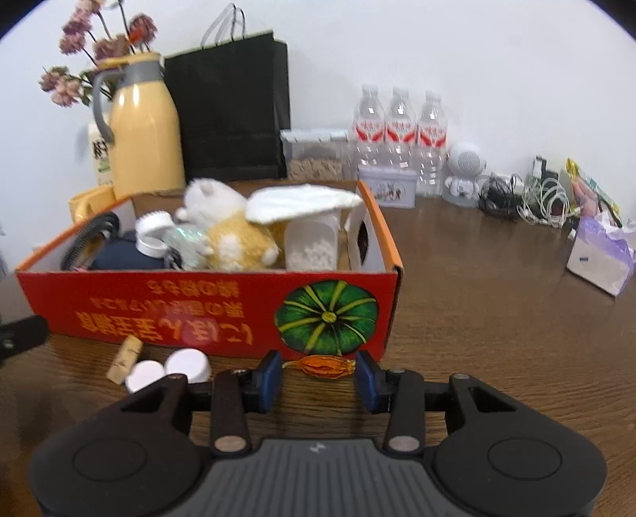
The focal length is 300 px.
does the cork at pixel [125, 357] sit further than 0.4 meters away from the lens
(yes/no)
no

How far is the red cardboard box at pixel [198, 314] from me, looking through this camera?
In this image, the depth of the red cardboard box at pixel [198, 314] is roughly 0.17 meters.

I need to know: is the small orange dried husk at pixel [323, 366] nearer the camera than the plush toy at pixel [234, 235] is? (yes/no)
yes

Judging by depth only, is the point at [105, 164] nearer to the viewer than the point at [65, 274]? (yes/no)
no

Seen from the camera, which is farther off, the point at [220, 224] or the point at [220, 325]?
For the point at [220, 224] versus the point at [220, 325], the deeper object is the point at [220, 224].

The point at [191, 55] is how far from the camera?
The point at [191, 55] has a depth from the camera of 0.41 meters.

